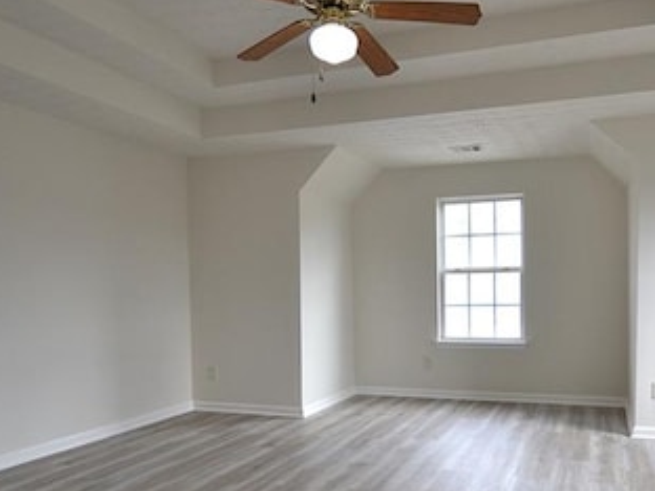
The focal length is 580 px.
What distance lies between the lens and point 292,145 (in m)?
5.35

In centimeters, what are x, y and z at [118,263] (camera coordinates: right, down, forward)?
(-171, 18, 505)

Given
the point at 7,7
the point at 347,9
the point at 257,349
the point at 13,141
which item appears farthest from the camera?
the point at 257,349

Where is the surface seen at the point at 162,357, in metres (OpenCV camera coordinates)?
(-1.49, 1.06, 5.45)

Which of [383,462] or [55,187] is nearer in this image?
[383,462]

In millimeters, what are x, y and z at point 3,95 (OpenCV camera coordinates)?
(-2064, -934, 4134)

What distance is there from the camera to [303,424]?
502 centimetres

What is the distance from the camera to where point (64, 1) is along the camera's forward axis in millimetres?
3409

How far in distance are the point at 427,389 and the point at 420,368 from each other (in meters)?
0.24

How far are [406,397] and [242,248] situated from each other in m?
2.37

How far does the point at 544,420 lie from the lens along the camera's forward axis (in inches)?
191

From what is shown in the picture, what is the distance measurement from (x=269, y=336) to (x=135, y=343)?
1.16m

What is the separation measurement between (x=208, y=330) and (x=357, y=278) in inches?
69.4

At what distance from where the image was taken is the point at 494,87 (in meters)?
4.13

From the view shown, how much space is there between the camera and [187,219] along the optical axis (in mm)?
5877

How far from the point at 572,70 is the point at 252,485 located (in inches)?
134

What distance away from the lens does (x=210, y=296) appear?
5759mm

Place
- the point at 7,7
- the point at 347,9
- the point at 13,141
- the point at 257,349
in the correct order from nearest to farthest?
the point at 347,9 → the point at 7,7 → the point at 13,141 → the point at 257,349

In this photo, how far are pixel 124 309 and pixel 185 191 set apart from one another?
136cm

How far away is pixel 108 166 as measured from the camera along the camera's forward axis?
5.03 metres

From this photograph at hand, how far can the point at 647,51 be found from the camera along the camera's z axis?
3.66m

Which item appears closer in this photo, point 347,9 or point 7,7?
point 347,9

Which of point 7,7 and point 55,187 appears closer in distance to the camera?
point 7,7
